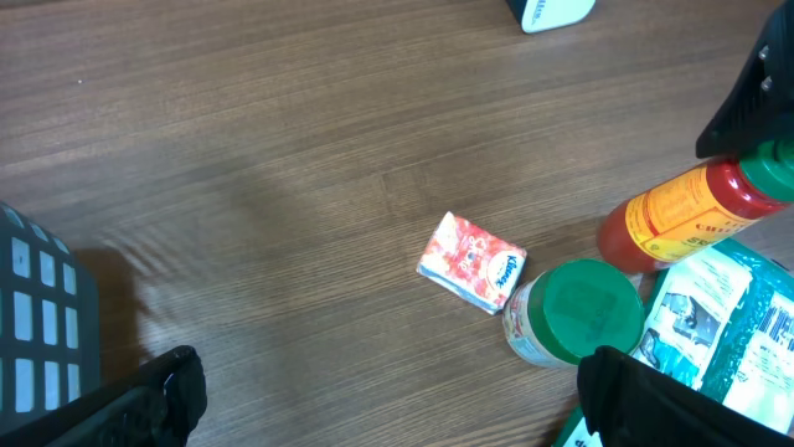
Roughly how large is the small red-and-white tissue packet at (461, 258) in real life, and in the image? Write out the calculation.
Actual span ~ 7.4 cm
Edge pixels: (429, 242), (514, 285)
Apparent span = sqrt((514 - 429)**2 + (285 - 242)**2) = 95 px
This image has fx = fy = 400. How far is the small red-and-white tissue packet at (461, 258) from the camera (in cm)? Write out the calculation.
Distance from the camera = focal length * actual span / apparent span = 400 * 7.4 / 95 = 31.2 cm
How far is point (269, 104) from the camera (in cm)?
38.7
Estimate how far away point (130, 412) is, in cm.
7.0
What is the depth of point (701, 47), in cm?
44.9
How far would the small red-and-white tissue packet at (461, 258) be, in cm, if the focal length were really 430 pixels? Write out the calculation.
Distance from the camera = focal length * actual span / apparent span = 430 * 7.4 / 95 = 33.5 cm
